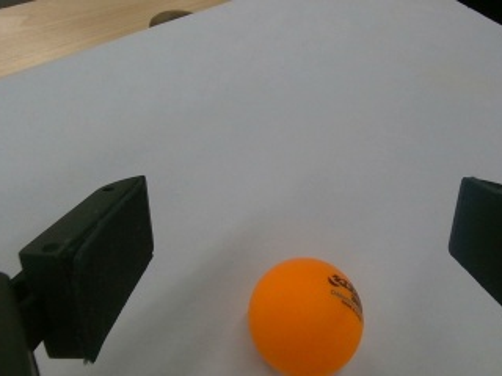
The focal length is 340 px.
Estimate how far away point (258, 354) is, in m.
0.131
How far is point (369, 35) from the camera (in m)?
0.277
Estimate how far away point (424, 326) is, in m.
0.148
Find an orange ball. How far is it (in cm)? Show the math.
Position in the image: (305, 306)
Endpoints: (248, 317), (361, 317)
Apparent size = 361 - 248 = 113 px
Real size ≈ 3.7 cm
Depth = focal length * real size / apparent size = 340 * 3.7 / 113 = 11.1 cm
